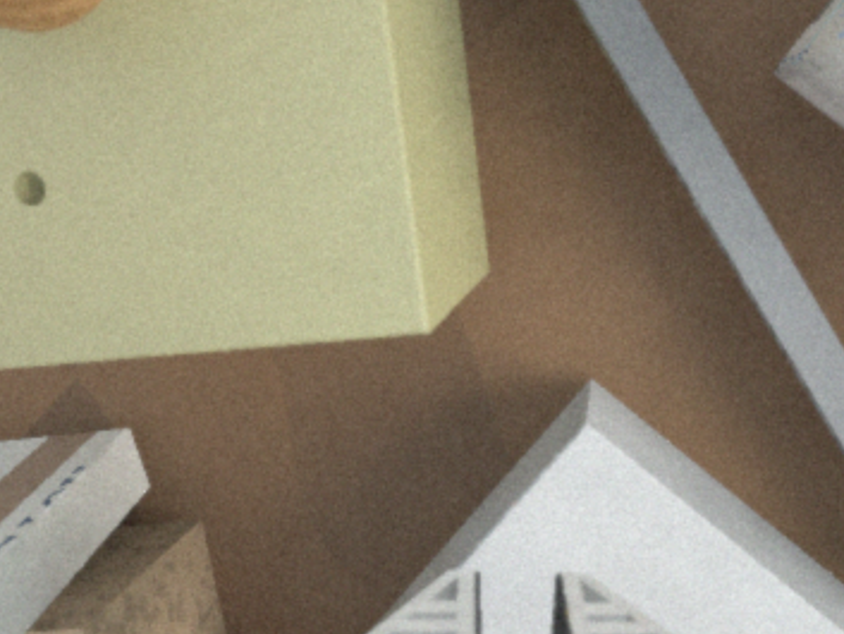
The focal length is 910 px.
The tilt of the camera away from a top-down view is 17°.
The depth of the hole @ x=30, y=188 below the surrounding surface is 3 mm.
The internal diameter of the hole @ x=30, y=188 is 5 mm.
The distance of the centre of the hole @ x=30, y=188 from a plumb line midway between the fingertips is 99 mm.
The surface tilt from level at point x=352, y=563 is 0°.
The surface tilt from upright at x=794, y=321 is 90°.
